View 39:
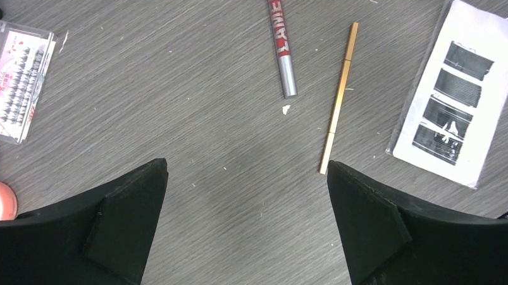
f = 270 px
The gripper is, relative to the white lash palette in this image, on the right.
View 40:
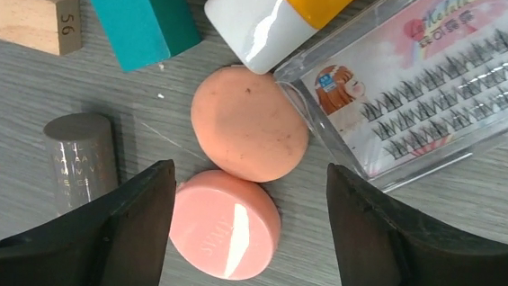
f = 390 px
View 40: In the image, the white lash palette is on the right.
